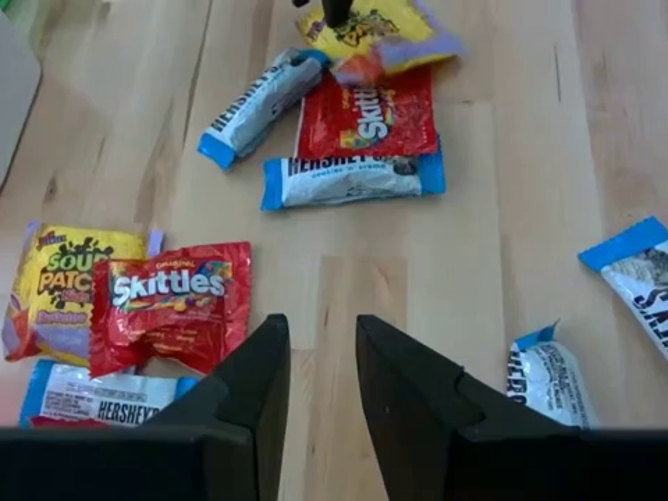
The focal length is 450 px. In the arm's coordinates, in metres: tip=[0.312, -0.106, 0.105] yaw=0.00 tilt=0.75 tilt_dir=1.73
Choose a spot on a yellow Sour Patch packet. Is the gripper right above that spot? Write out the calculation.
Yellow Sour Patch packet: at (50, 298)
Going straight down, the gripper lands at: (339, 383)
Offset right in the picture ≈ -0.145 m
Offset up in the picture ≈ 0.043 m
Picture right, in the arm's axes = (cos(yaw), sin(yaw)) = (cos(0.00), sin(0.00)) = (1.000, 0.000)
Picture up, in the arm's axes = (-sin(yaw), cos(yaw)) = (0.000, 1.000)
Move = offset right × picture right + offset up × picture up = -0.145 × (1.000, 0.000) + 0.043 × (0.000, 1.000) = (-0.145, 0.043) m
Goal = tip + move = (0.312, -0.106) + (-0.145, 0.043) = (0.167, -0.063) m
Distance to move = √((-0.145)² + 0.043²) = 0.151 m
Lined up (within 0.02 m)? 0.151 ≥ 0.02, so no
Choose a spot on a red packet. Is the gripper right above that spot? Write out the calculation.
Red packet: at (359, 120)
Going straight down, the gripper lands at: (339, 383)
Offset right in the picture ≈ 0.018 m
Offset up in the picture ≈ 0.131 m
Picture right, in the arm's axes = (cos(yaw), sin(yaw)) = (cos(0.00), sin(0.00)) = (1.000, 0.000)
Picture up, in the arm's axes = (-sin(yaw), cos(yaw)) = (0.000, 1.000)
Move = offset right × picture right + offset up × picture up = 0.018 × (1.000, 0.000) + 0.131 × (0.000, 1.000) = (0.018, 0.131) m
Goal = tip + move = (0.312, -0.106) + (0.018, 0.131) = (0.330, 0.025) m
Distance to move = √(0.018² + 0.131²) = 0.132 m
Lined up (within 0.02 m)? 0.132 ≥ 0.02, so no
